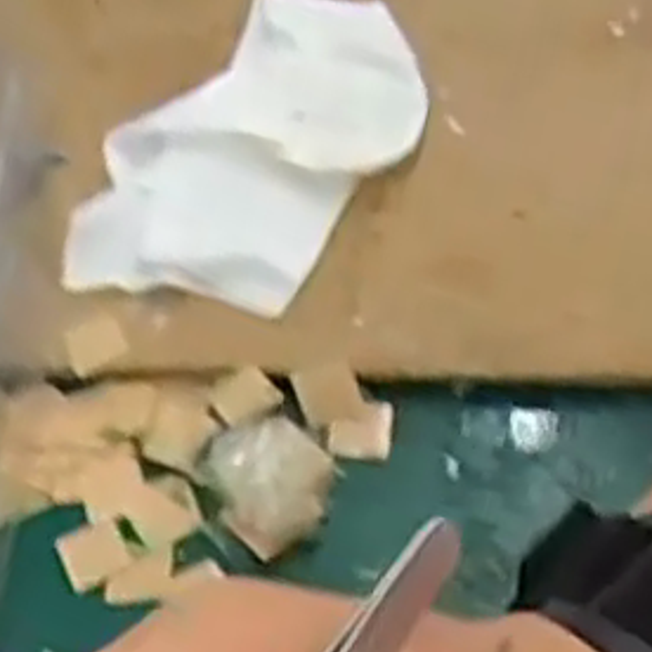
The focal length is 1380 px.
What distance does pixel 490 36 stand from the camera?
1.378ft

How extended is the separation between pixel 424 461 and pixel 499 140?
0.101 m

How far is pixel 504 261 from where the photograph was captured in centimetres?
36.5

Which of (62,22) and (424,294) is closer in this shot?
(424,294)

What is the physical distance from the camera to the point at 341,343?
1.167 ft

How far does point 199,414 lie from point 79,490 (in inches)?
1.40

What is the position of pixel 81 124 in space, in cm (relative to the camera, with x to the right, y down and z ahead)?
(-7.3, -6.0, 40.9)

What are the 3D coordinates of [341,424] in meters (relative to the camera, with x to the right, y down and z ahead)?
(0.004, 0.025, 0.350)

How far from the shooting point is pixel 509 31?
0.421 meters

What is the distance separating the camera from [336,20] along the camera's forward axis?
0.412m

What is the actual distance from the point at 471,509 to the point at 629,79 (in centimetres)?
14.9

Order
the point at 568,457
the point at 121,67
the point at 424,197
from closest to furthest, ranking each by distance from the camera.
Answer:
the point at 568,457 → the point at 424,197 → the point at 121,67

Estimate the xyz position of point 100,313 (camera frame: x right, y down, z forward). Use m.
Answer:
(-0.060, -0.003, 0.366)

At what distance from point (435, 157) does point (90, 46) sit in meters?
0.120

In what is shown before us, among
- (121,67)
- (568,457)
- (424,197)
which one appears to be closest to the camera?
(568,457)

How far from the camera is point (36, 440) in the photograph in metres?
0.351

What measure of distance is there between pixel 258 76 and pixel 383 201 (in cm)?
5.4

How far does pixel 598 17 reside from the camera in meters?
0.423

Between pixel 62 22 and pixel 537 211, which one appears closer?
pixel 537 211

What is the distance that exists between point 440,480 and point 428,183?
8.7 cm

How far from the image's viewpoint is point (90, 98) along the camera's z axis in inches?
16.37

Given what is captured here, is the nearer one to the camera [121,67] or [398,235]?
[398,235]

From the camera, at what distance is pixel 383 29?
1.352ft
